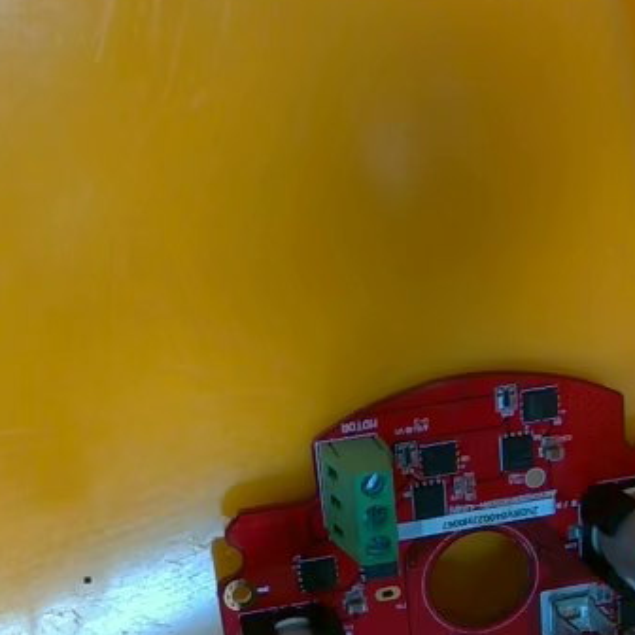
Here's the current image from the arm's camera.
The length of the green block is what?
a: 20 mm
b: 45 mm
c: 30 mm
a
